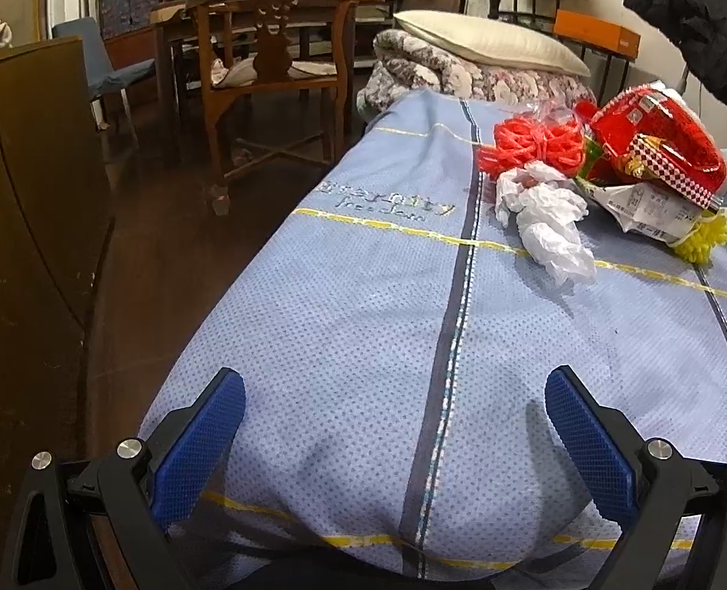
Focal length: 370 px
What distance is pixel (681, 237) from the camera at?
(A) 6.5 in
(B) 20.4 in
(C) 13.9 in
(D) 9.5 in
A
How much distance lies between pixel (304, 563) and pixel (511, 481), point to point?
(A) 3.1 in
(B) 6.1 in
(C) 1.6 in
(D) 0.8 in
A
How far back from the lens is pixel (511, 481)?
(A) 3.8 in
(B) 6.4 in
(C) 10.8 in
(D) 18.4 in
A
